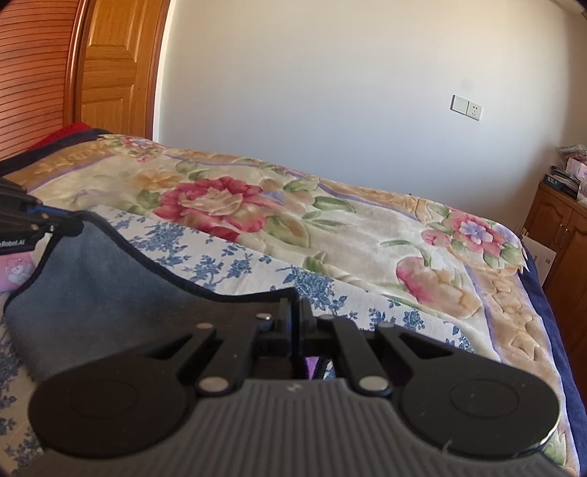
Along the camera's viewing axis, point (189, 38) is 131.2 cm out.
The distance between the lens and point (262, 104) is 140.6 cm.
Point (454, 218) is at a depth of 63.6 cm.
